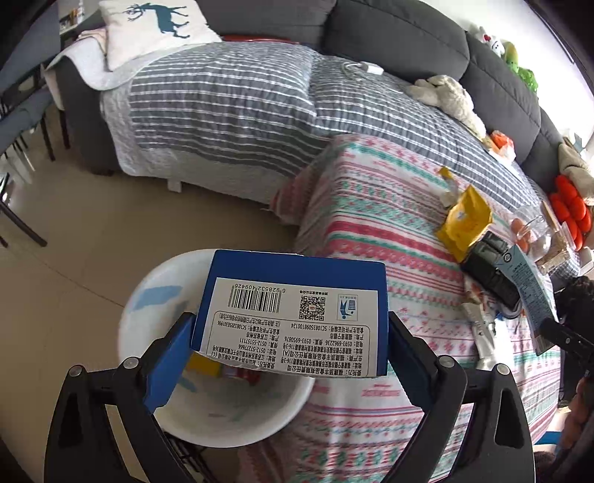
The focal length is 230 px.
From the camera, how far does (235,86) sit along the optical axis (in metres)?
0.325

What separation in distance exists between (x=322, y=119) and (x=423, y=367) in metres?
0.393

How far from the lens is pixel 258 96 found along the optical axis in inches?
13.16

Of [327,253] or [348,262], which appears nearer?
[348,262]

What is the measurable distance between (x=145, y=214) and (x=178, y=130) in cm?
27.0

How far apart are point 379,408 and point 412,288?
0.419 feet

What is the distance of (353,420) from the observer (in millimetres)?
145

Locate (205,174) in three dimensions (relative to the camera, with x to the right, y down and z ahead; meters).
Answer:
(-0.205, -0.180, 0.495)

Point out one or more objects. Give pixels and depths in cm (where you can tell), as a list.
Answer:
- yellow wrapper (463,222): 25.7 cm
- white trash bin (148,297): 18.5 cm
- striped blanket (241,104): 34.5 cm
- black tray (489,268)
- blue box (293,312): 9.3 cm
- white deer pillow (152,26)

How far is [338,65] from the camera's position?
0.481 meters

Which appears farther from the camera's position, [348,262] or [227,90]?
[227,90]

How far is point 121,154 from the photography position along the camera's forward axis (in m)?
0.444

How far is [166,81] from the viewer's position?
309mm

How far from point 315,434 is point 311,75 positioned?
65.0 cm

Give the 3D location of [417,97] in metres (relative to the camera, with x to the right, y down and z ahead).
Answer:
(0.345, -0.417, 0.448)

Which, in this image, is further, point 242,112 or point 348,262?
point 242,112

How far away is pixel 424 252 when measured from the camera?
9.68 inches

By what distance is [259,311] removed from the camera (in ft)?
0.310
